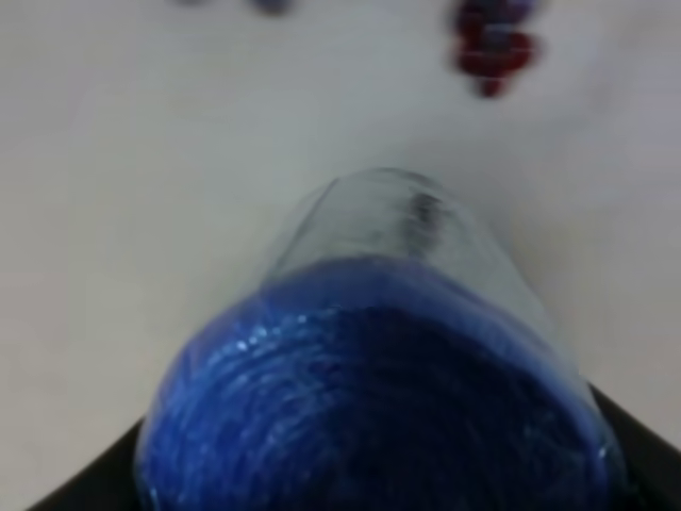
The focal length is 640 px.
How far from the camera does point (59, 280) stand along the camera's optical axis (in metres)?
0.249

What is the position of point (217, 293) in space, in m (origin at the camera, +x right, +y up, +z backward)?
(-0.054, -0.014, -0.269)

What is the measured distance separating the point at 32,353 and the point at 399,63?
0.188 meters

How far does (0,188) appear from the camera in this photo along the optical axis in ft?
0.788

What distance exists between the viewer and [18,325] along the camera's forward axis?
244 millimetres

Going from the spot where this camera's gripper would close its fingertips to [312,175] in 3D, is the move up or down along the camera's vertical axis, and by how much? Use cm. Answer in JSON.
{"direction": "up", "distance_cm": 6.6}

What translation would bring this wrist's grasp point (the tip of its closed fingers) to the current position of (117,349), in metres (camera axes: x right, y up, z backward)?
(-0.094, -0.006, -0.133)

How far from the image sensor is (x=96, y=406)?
0.836 ft

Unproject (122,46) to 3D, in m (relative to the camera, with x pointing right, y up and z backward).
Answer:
(-0.087, 0.083, -0.253)

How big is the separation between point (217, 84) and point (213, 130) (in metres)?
0.019

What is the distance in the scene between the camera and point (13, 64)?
240 millimetres

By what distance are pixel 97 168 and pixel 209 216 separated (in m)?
0.046

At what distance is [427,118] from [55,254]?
0.528 ft

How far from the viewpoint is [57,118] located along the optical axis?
0.247 m

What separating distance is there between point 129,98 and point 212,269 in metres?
0.075

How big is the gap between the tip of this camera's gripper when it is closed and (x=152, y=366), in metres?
0.160

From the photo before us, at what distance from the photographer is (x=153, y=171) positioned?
259 millimetres

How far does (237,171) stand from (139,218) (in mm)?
44

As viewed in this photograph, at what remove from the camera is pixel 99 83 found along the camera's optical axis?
0.251 metres

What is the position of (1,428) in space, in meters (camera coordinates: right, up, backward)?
(-0.129, -0.063, -0.243)

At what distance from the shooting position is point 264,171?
273 mm

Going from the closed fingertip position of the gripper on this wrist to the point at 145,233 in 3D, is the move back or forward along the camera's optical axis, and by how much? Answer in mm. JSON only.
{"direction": "forward", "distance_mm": 136}
